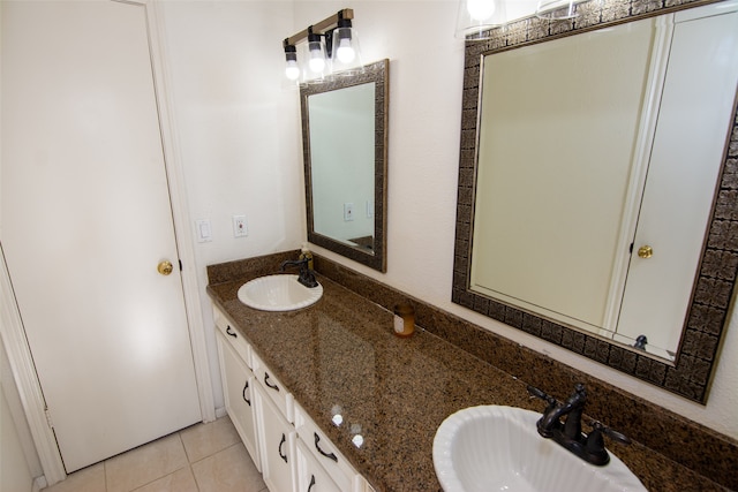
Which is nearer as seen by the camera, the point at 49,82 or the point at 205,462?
the point at 49,82

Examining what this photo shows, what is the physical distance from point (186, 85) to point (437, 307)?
1.49 m

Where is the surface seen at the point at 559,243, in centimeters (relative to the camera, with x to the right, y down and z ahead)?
(53, -1, 101)

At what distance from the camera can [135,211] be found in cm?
169

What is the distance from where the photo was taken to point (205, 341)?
2.00m

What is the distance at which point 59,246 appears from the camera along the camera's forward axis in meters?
1.57

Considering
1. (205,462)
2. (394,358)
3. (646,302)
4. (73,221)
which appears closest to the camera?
(646,302)

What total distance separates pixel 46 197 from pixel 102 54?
0.63 m

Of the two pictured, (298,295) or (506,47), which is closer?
(506,47)

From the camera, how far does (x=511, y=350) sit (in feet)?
3.71

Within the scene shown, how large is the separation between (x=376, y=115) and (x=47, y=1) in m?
1.30

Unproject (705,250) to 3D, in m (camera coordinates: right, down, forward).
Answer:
(0.69, 0.01, 0.75)

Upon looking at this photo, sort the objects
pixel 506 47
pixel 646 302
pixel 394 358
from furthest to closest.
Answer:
pixel 394 358 > pixel 506 47 > pixel 646 302

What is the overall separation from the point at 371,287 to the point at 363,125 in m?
0.71

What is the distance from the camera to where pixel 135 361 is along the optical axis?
6.03 ft

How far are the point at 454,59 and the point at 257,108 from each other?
1118 mm

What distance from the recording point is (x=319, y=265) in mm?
2051

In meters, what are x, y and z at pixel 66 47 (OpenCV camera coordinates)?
(-1.19, -0.78, 1.44)

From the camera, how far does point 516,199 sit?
1089mm

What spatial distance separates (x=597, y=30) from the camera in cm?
85

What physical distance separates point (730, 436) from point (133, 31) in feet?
7.61

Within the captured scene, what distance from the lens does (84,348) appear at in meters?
1.70

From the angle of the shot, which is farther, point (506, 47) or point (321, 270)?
point (321, 270)
